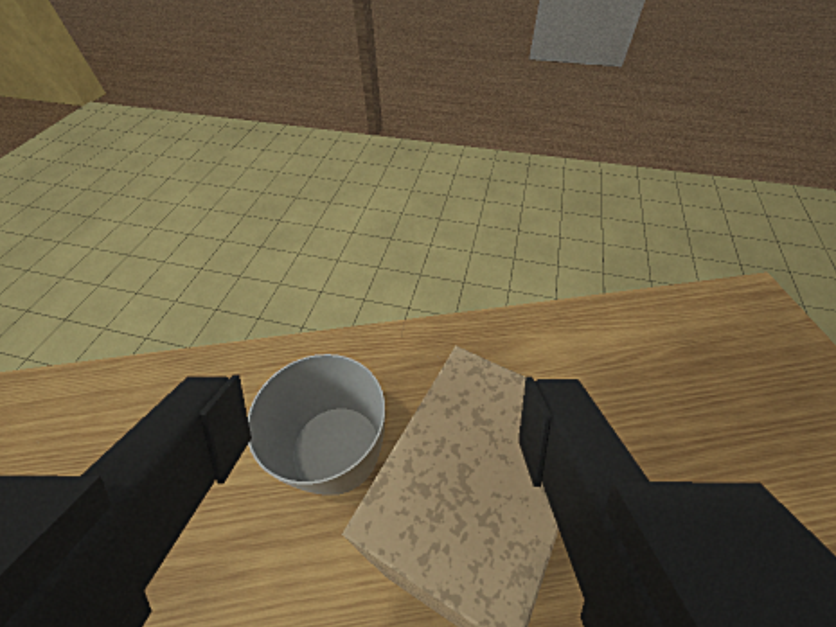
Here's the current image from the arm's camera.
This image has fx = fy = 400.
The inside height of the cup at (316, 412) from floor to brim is 5.9 centimeters.
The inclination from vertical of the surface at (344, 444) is 90°.
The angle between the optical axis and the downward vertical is 38°.
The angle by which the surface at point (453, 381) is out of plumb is 90°.
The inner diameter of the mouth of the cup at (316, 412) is 7.4 centimeters.
